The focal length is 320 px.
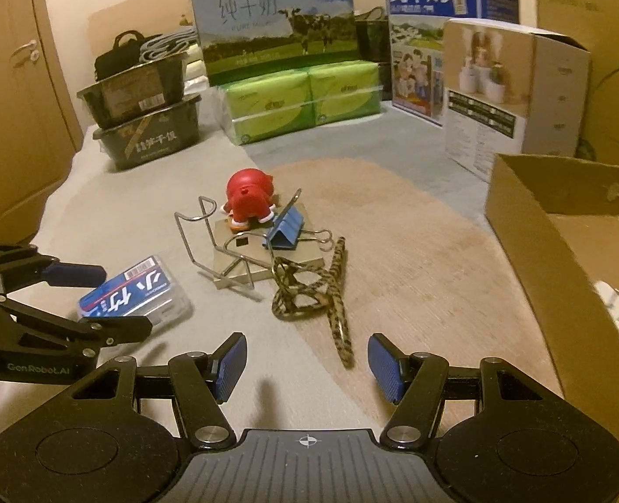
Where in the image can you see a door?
[5, 89]

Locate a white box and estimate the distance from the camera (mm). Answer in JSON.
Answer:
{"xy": [514, 94], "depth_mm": 244}

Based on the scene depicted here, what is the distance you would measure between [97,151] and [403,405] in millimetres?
840

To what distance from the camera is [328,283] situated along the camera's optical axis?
229 mm

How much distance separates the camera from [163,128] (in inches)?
18.99

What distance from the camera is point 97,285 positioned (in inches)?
8.93

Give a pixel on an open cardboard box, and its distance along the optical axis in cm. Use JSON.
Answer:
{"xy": [579, 274], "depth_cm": 13.5}

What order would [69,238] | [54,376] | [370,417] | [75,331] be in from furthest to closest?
[69,238], [370,417], [75,331], [54,376]

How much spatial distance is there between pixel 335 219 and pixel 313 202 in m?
0.040

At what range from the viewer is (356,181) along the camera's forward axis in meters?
0.354

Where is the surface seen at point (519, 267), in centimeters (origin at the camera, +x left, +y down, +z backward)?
(-16.1, 1.1, -21.4)

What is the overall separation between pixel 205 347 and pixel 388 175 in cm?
26.7

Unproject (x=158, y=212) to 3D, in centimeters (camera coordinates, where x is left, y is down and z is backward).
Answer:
(17.9, -4.7, -35.8)

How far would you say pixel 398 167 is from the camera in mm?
373

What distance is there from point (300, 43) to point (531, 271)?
487mm

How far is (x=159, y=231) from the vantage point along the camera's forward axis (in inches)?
12.86

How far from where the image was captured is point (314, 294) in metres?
0.223

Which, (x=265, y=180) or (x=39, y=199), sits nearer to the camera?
(x=265, y=180)

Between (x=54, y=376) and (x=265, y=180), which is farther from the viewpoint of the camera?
(x=265, y=180)

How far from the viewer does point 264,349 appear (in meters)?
0.202
